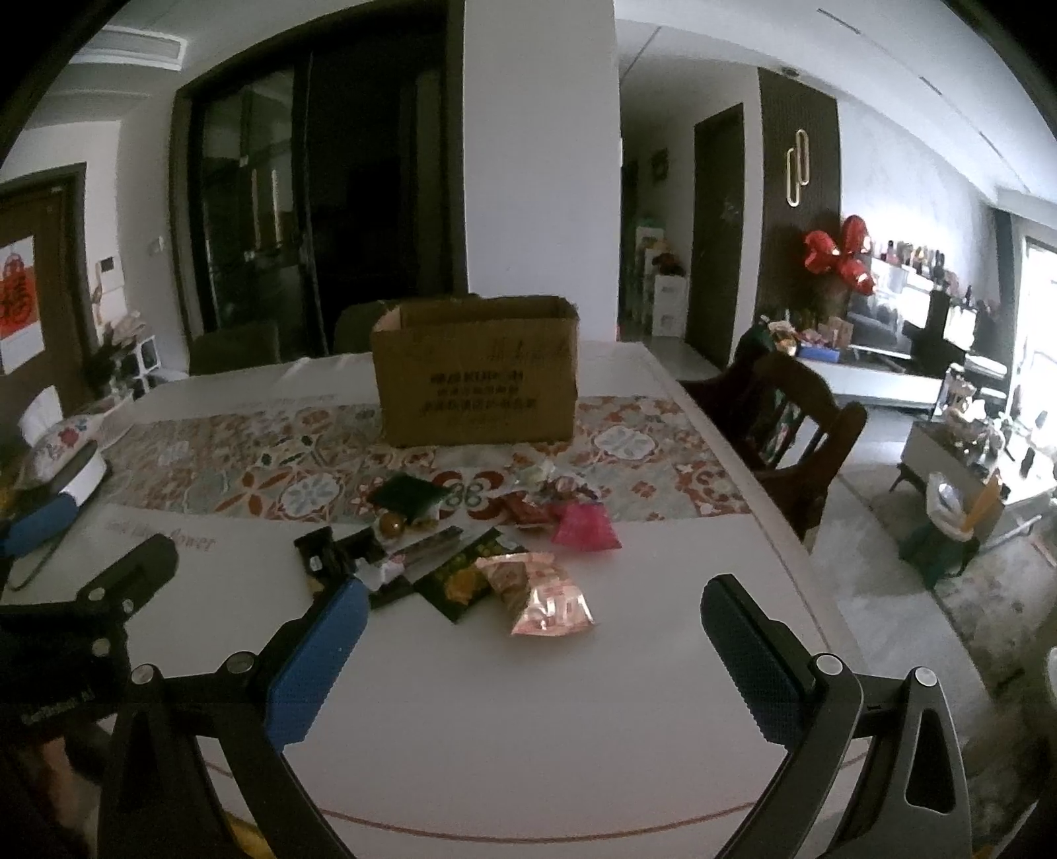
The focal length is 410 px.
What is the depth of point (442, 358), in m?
0.423
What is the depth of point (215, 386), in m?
0.757
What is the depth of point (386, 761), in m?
0.178
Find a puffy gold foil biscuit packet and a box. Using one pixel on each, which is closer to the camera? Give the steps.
Puffy gold foil biscuit packet: at (537, 592), depth ≈ 25.3 cm
Box: at (482, 371), depth ≈ 43.4 cm
Compare the depths: 25.3 < 43.4
Answer: puffy gold foil biscuit packet
